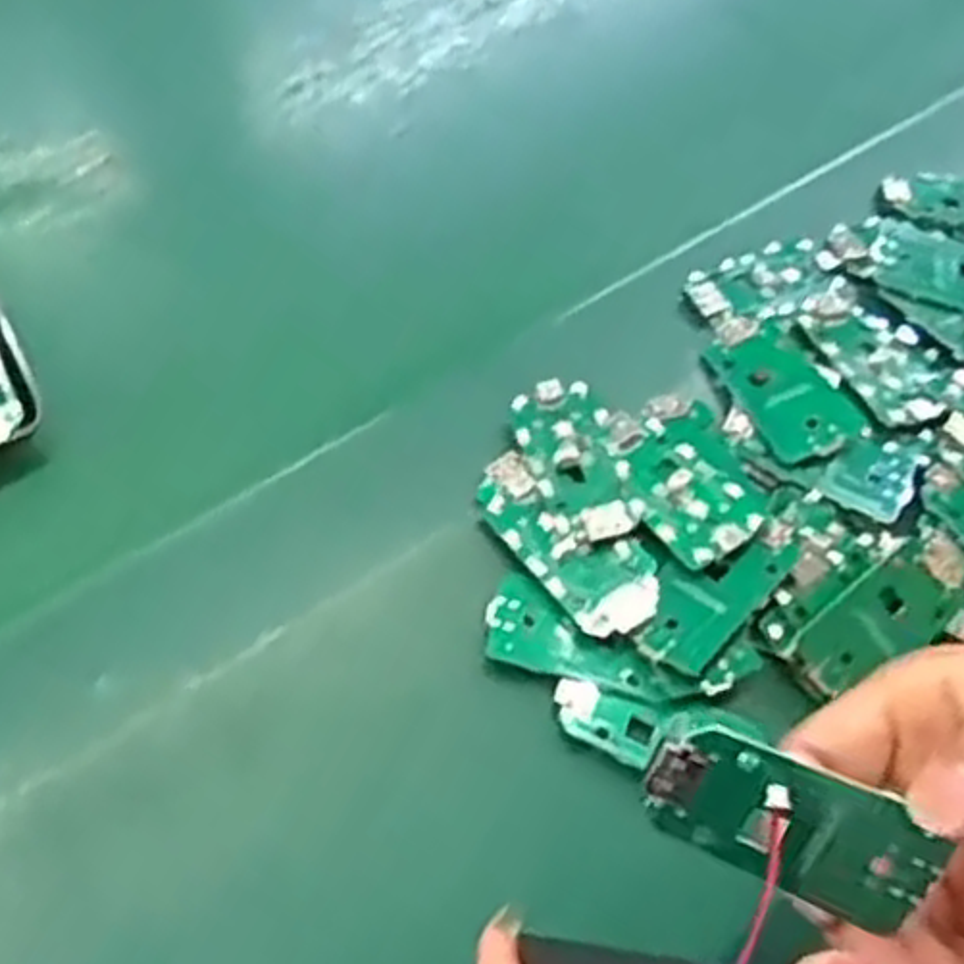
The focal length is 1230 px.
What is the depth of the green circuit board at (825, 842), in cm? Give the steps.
Edges: (656, 747), (928, 893)
Actual size ≈ 6.6 cm
Size in the image = √((928 − 656)² + (893 − 747)²) = 309 px
Distance = focal length × actual size ÷ size in the image = 1230 × 6.6 ÷ 309 = 26.3 cm
